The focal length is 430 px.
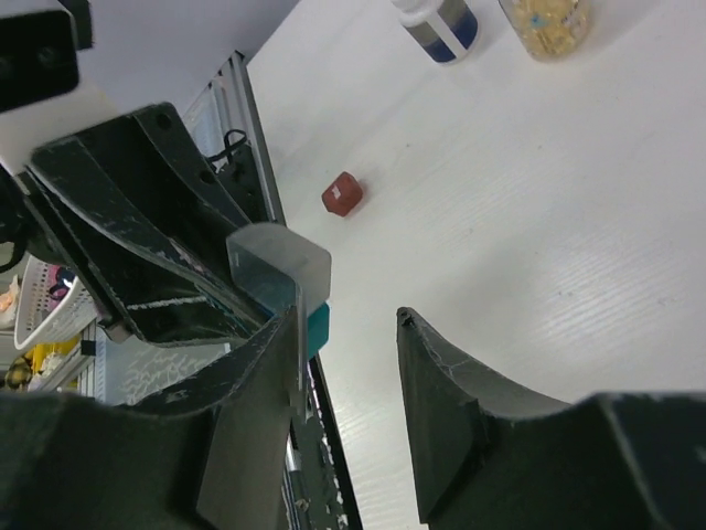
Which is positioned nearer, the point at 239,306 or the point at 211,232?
the point at 239,306

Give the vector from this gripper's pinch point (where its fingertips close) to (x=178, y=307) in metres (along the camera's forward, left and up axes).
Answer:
(0.044, 0.077, -0.002)

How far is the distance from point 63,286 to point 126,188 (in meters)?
0.684

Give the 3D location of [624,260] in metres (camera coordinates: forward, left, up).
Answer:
(0.276, -0.176, 0.004)

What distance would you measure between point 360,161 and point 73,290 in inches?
21.03

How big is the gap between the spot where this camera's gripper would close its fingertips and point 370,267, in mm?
264

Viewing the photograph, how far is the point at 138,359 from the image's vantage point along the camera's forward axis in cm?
67.1

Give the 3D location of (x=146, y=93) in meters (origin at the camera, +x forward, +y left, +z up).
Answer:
(0.723, 0.350, 0.293)

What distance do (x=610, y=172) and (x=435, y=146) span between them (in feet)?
0.497

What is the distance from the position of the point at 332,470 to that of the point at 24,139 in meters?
0.336

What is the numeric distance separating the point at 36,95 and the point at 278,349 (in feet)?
0.550

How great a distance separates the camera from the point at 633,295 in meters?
0.268

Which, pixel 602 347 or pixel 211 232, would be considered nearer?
pixel 211 232

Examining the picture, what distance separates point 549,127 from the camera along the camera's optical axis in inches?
12.94

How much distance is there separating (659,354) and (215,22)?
71.4 cm

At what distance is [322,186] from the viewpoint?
48.5 centimetres

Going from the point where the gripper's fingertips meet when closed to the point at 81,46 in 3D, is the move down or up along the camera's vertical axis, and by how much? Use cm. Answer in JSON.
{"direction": "up", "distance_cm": 11.3}

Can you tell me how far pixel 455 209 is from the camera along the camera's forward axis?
366mm

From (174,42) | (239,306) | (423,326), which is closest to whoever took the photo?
(423,326)

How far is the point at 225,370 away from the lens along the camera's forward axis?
91mm

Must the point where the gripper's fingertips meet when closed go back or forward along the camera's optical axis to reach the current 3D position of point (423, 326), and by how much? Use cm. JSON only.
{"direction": "back", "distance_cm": 2.6}

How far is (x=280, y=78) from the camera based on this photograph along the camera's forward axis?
597 mm

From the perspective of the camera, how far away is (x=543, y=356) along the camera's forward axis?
0.965ft

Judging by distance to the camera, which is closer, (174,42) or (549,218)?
(549,218)

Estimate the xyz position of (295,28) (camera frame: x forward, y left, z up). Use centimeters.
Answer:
(60.4, 8.2, 33.6)

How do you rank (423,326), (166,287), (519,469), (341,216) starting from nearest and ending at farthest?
(519,469), (423,326), (166,287), (341,216)

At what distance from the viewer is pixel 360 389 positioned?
0.388m
